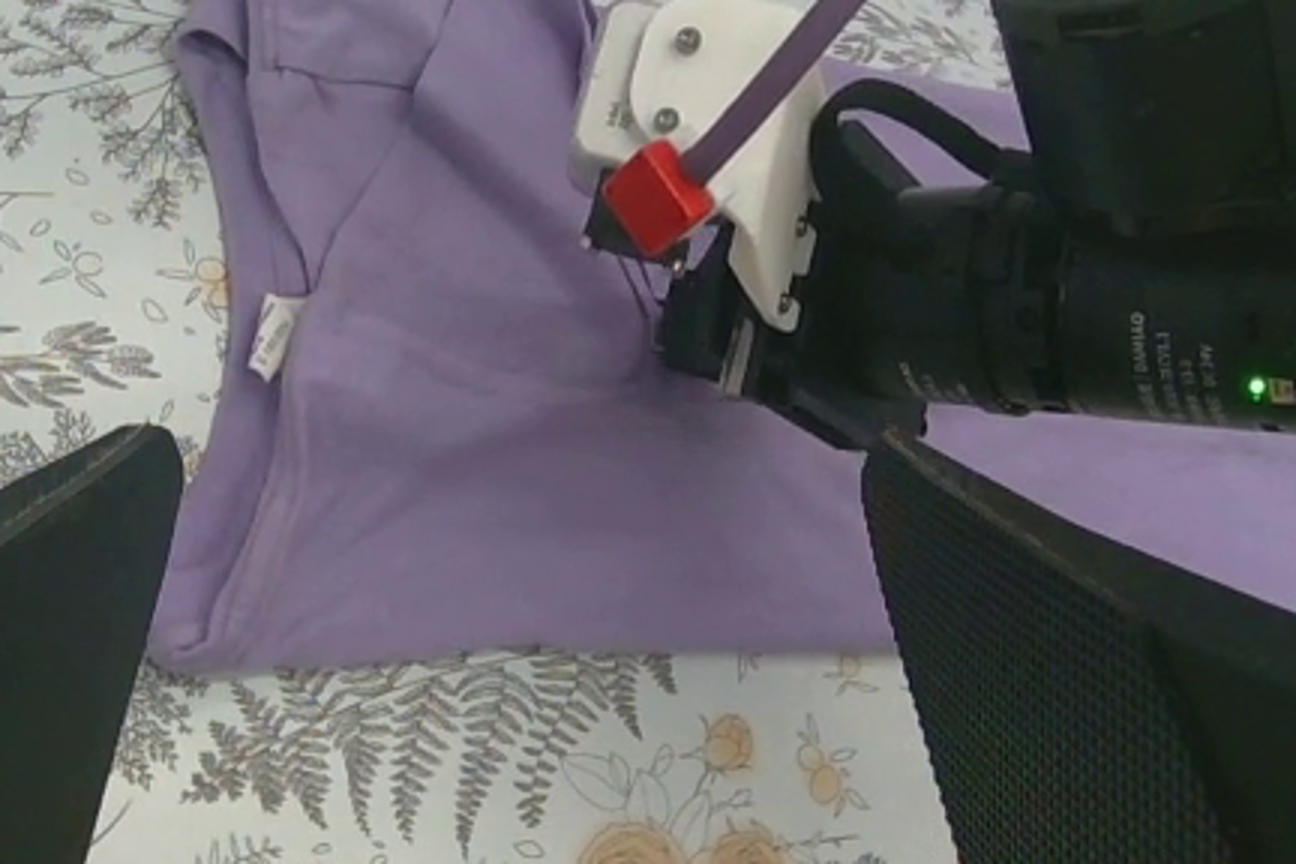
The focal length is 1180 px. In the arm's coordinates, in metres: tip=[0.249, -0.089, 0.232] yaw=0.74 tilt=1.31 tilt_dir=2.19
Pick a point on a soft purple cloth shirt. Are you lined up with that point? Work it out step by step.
Soft purple cloth shirt: pixel (469, 469)
Spot straight below the gripper: (213, 656)
Gap right in the image ≈ 0.076 m
Gap up in the image ≈ 0.064 m
Image right, in the arm's axes = (cos(yaw), sin(yaw)) = (cos(0.74), sin(0.74)) = (0.738, 0.674)
Image up, in the arm's axes = (-sin(yaw), cos(yaw)) = (-0.674, 0.738)
Move = gap right × image right + gap up × image up = 0.076 × (0.738, 0.674) + 0.064 × (-0.674, 0.738) = (0.013, 0.098) m
Goal = tip + move = (0.249, -0.089) + (0.013, 0.098) = (0.262, 0.009) m
Distance to move = √(0.013² + 0.098²) = 0.099 m
Lined up (within 0.02 m)? 0.099 ≥ 0.02, so no
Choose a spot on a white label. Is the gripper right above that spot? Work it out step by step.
White label: pixel (283, 307)
Spot straight below the gripper: (213, 656)
Gap right in the image ≈ 0.009 m
Gap up in the image ≈ 0.105 m
Image right, in the arm's axes = (cos(yaw), sin(yaw)) = (cos(0.74), sin(0.74)) = (0.738, 0.674)
Image up, in the arm's axes = (-sin(yaw), cos(yaw)) = (-0.674, 0.738)
Move = gap right × image right + gap up × image up = 0.009 × (0.738, 0.674) + 0.105 × (-0.674, 0.738) = (-0.064, 0.084) m
Goal = tip + move = (0.249, -0.089) + (-0.064, 0.084) = (0.185, -0.005) m
Distance to move = √((-0.064)² + 0.084²) = 0.106 m
Lined up (within 0.02 m)? 0.106 ≥ 0.02, so no
